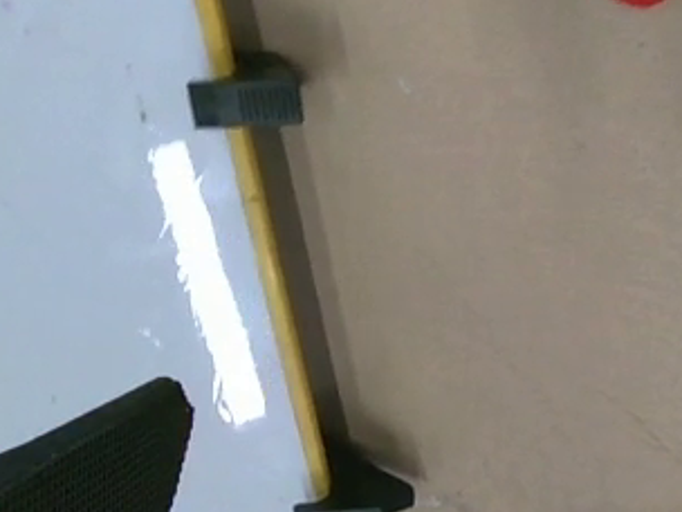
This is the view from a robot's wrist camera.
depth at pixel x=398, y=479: 31 cm
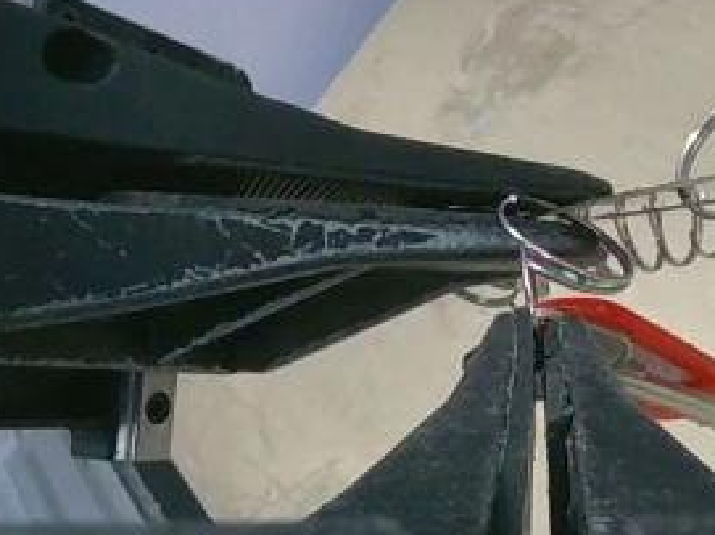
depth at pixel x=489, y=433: 10 cm
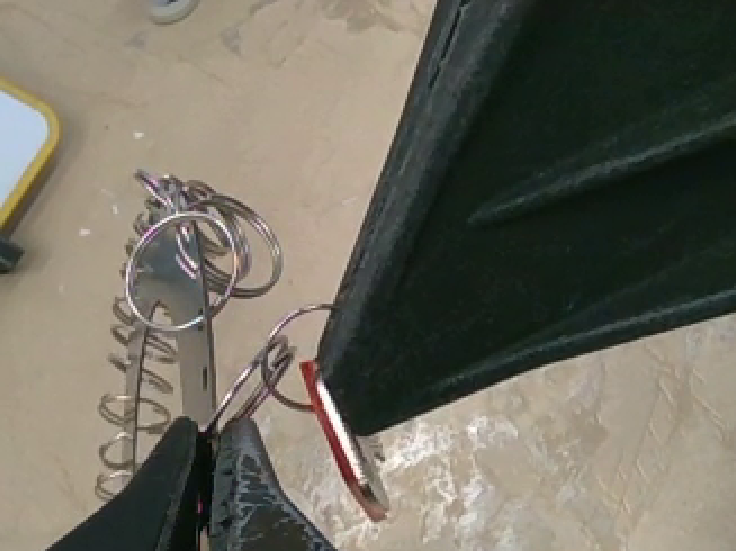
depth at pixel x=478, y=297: 12 cm
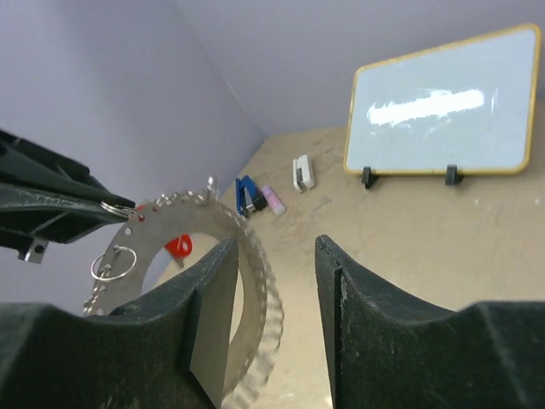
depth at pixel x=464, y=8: 53 cm
